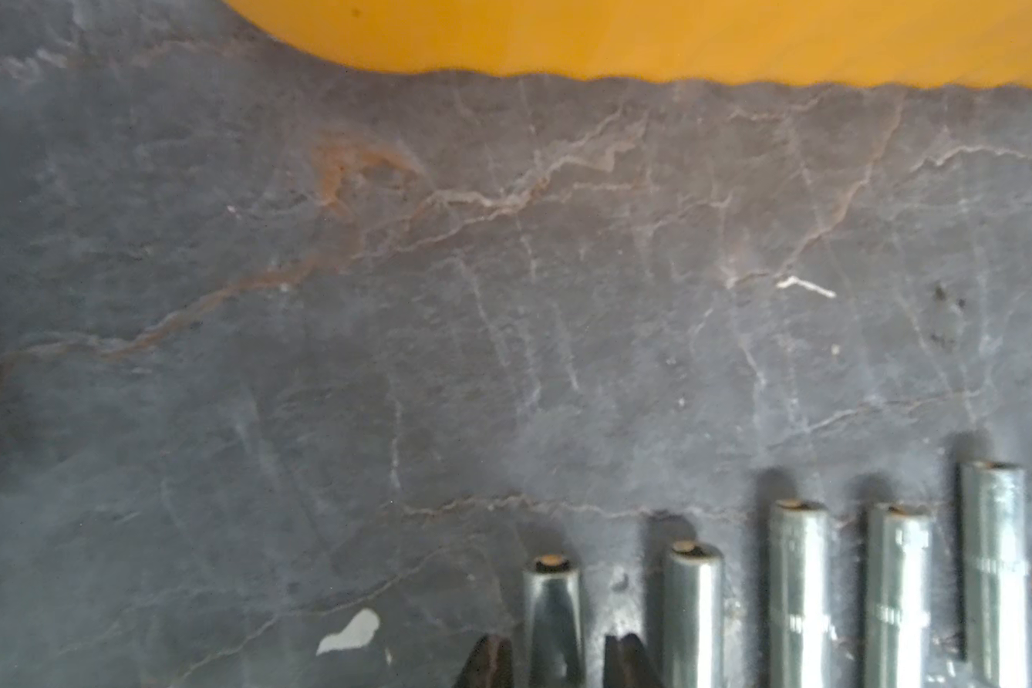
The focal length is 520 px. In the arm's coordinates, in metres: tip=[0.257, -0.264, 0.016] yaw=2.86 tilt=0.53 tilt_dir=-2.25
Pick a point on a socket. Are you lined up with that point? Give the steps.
Socket: at (554, 641)
Where the gripper would land: (553, 650)
Offset right in the picture ≈ -0.001 m
Offset up in the picture ≈ 0.002 m
Picture right, in the arm's axes = (cos(yaw), sin(yaw)) = (cos(2.86), sin(2.86)) = (-0.961, 0.278)
Picture up, in the arm's axes = (-sin(yaw), cos(yaw)) = (-0.278, -0.961)
Move = offset right · picture right + offset up · picture up = -0.001 · (-0.961, 0.278) + 0.002 · (-0.278, -0.961) = (0.000, -0.002) m
Goal = tip + move = (0.257, -0.264) + (0.000, -0.002) = (0.257, -0.266) m
Length of the move = √(0.000² + (-0.002)²) = 0.002 m
Lined up (within 0.02 m)? 0.002 < 0.02, so yes
